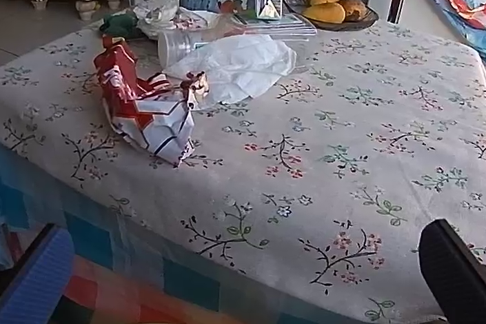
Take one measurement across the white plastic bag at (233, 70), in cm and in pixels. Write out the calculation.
Physical span ~ 6.4 cm
Edges: (222, 38), (244, 101)
Span in the image = sqrt((244 - 222)**2 + (101 - 38)**2) = 67 px
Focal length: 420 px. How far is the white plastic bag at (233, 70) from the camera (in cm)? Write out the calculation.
Distance from the camera = focal length * physical span / span in the image = 420 * 6.4 / 67 = 40.1 cm
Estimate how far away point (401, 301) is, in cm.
23.9
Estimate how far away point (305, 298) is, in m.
0.259
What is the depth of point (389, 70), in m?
0.492
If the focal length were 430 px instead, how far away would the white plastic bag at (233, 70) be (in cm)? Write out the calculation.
Distance from the camera = focal length * physical span / span in the image = 430 * 6.4 / 67 = 41.1 cm
